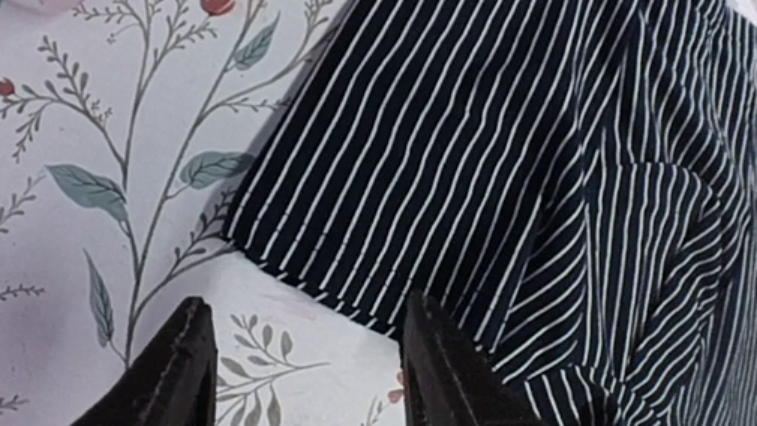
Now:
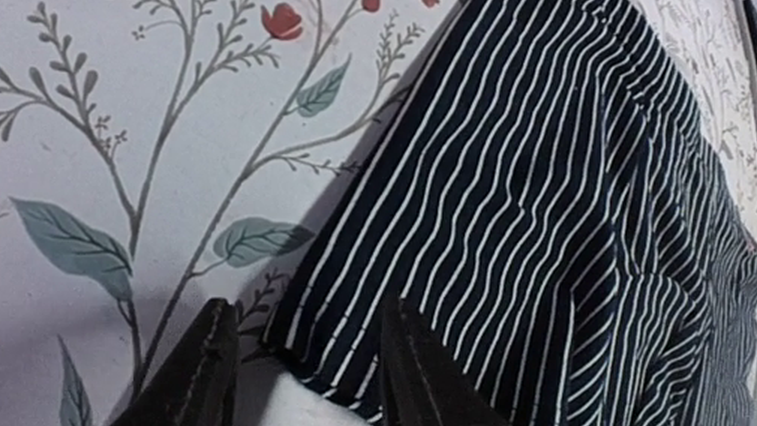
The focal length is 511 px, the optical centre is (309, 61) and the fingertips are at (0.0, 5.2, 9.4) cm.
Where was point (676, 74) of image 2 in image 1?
out of view
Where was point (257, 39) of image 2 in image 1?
[198, 20]
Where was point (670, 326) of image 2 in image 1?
[687, 215]
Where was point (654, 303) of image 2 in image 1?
[657, 192]
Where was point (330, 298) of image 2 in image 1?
[270, 200]
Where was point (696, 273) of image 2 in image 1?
[718, 158]
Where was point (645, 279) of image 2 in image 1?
[641, 168]
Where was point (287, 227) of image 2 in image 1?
[235, 155]
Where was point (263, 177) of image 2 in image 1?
[212, 121]
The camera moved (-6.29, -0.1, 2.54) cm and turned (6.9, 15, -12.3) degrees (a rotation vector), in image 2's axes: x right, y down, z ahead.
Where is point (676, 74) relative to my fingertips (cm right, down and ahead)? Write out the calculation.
Same point in image 1: out of view, so can't triangulate
Estimated depth ≈ 23.0 cm
Right of the camera ≈ 20.1 cm
Down from the camera ≈ 0.7 cm
From the fingertips = (right, down, depth) − fingertips = (20.1, 0.7, 23.0) − (0.0, 5.2, 9.4) = (20.1, -4.5, 13.6) cm
If I closed now, would that point be between the fingertips? no
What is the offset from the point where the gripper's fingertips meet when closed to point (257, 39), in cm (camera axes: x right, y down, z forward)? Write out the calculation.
Same point in image 1: (198, 20)
Lens distortion: small
Corrected for the turn = (198, 20) rotated by (-6.9, -15, 12.3) degrees = (54, 41)
Parallax in x = 54 − 257 = -203 px
Pixels from centre = 54 − 309 = -255 px
Depth = (focal length × move right − pixels from centre × move ahead) / parallax = (511 × (-6.29) − (-255) × 2.54) / (-203) = (-3214.19 − (-647.7)) / (-203) = -2566.49 / (-203) = 12.6 cm
Right of the camera = (x − centre x) × depth / focal length = (257 − 309) × 12.6 / 511 = -1.3 cm
Down from the camera = (y − centre y) × depth / focal length = (39 − 61) × 12.6 / 511 = -0.5 cm
From the fingertips = (right, down, depth) − fingertips = (-1.3, -0.5, 12.6) − (0.0, 5.2, 9.4) = (-1.3, -5.7, 3.2) cm
If I closed now, would that point be between the fingertips? no
